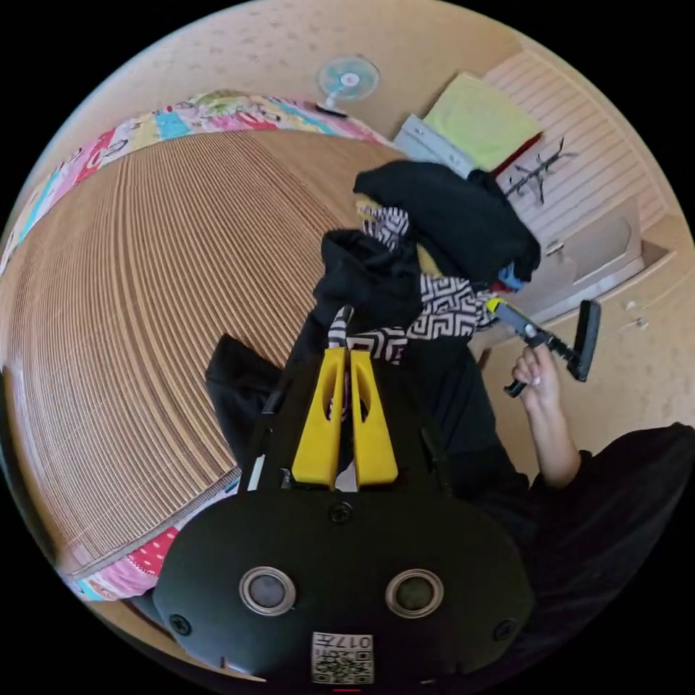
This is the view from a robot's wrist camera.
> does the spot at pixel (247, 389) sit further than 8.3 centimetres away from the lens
yep
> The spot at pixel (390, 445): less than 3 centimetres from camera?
nope
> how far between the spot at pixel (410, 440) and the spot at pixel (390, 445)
0.8 centimetres
